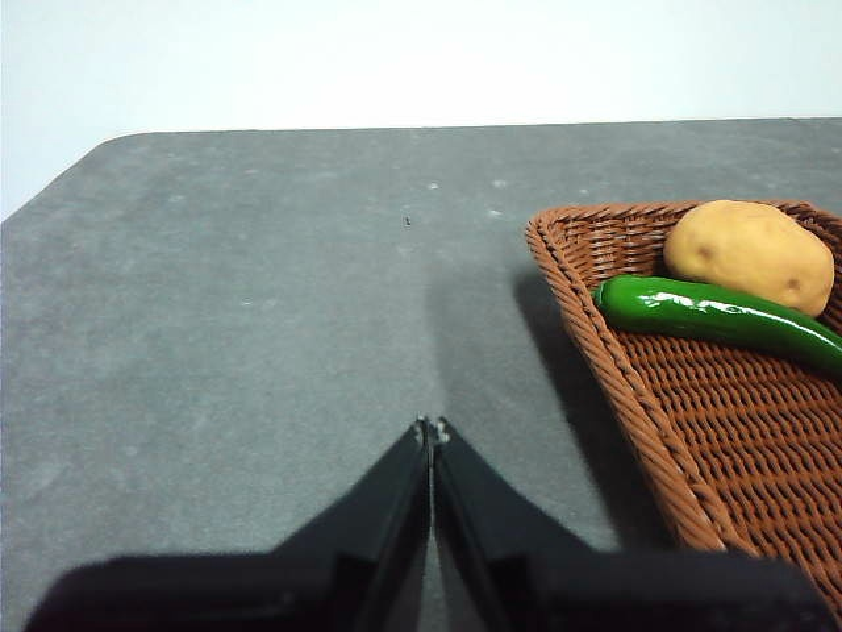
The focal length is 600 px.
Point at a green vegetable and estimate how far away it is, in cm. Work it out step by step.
Pixel: (636, 303)
Opposite edges: (716, 339), (728, 289)
Size in the image = √((728 - 716)² + (339 - 289)²) = 51 px
Actual size ≈ 2.8 cm
Distance from the camera = focal length × actual size / size in the image = 600 × 2.8 / 51 = 32.9 cm
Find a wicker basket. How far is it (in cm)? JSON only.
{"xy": [732, 431], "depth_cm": 27.6}
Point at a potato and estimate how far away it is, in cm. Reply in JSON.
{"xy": [746, 246], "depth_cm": 32.2}
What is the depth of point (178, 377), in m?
0.332
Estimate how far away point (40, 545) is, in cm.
24.2
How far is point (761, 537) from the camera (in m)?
0.229
